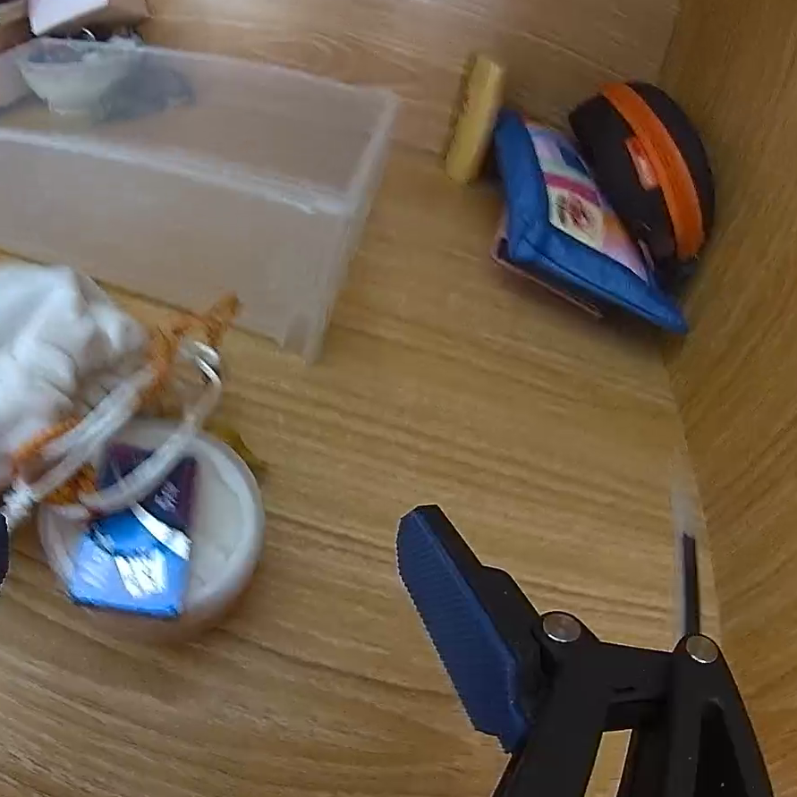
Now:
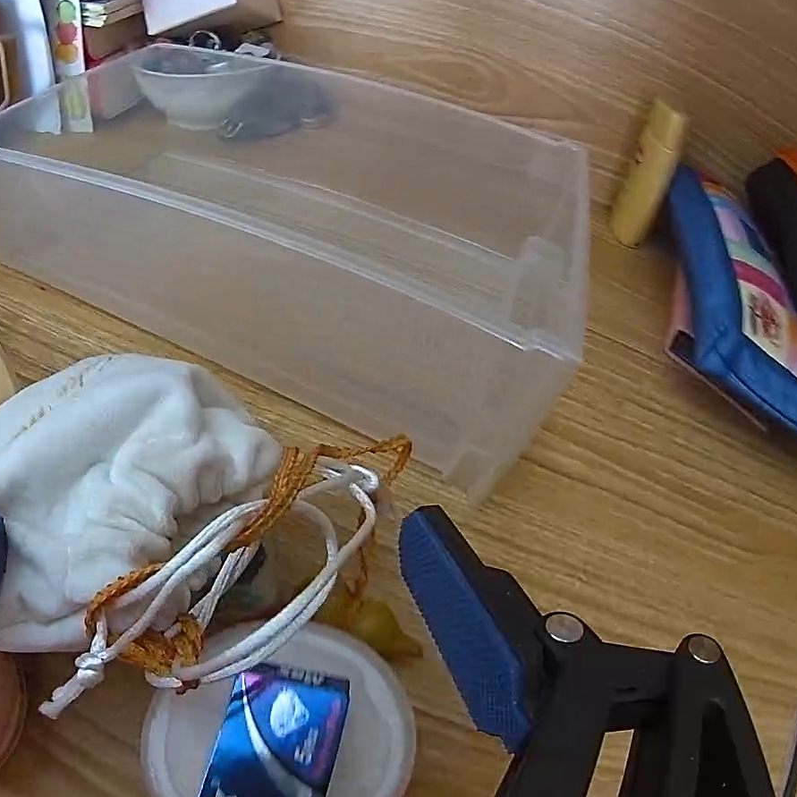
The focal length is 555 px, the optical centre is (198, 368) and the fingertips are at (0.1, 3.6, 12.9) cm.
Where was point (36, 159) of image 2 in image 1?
out of view
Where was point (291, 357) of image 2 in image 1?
[146, 260]
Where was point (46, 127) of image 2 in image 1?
out of view
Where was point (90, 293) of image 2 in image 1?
out of view
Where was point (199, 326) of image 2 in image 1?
[77, 252]
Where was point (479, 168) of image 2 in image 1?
[309, 121]
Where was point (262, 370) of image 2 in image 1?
[126, 277]
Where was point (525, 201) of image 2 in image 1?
[346, 144]
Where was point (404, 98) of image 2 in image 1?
[244, 70]
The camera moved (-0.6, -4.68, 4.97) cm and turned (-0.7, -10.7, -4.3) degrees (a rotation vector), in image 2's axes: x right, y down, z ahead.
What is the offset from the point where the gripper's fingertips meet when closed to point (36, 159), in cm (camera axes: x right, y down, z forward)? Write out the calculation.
Same point in image 1: out of view, so can't triangulate
Estimated depth: about 19.6 cm
Right of the camera: about -6.2 cm
Down from the camera: about -8.0 cm
From the fingertips = (right, down, depth) - fingertips = (-6.2, -8.0, 19.6) - (0.1, 3.6, 12.9) = (-6.3, -11.6, 6.7) cm
Between the fingers? no
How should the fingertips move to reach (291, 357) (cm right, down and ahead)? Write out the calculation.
Same point in image 1: (146, 260)
Lens distortion: small
Without the rotation = (146, 260) rotated by (0.7, 10.7, 4.3) degrees = (258, 253)
Disparity in y = 253 - 357 = -104 px
Pixels from centre = 253 - 368 = -115 px
Depth = (focal length * move down - pixels from centre * move ahead) / disparity = (555 * (-4.68) - (-115) * 4.97) / (-104) = (-2597.4 - (-571.55)) / (-104) = -2025.85 / (-104) = 19.5 cm
Right of the camera = (x - centre x) * depth / focal length = (291 - 198) * 19.5 / 555 = 3.3 cm
Down from the camera = (y - centre y) * depth / focal length = (357 - 368) * 19.5 / 555 = -0.4 cm
From the fingertips = (right, down, depth) - fingertips = (3.3, -0.4, 19.5) - (0.1, 3.6, 12.9) = (3.2, -4.0, 6.6) cm
Between the fingers? no
